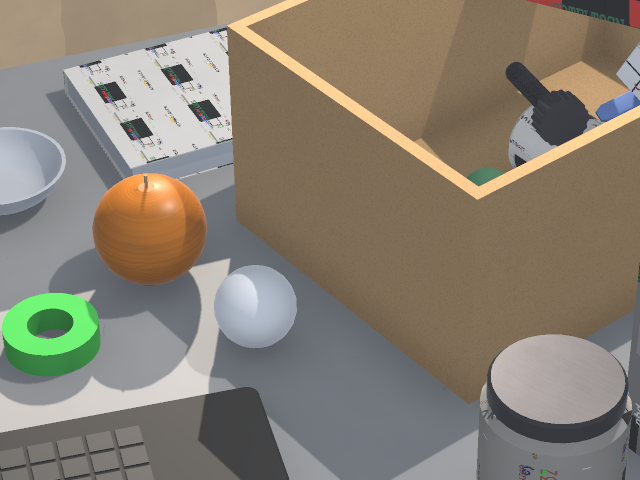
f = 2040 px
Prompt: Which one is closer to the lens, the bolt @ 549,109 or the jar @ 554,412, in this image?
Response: jar

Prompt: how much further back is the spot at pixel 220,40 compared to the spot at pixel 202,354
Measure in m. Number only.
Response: 0.27

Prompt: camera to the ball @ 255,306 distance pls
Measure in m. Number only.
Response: 1.36

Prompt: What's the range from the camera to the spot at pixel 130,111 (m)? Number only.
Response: 1.59

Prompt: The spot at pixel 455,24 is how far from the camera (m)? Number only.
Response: 1.55

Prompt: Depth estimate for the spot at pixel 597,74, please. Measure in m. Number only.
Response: 1.66

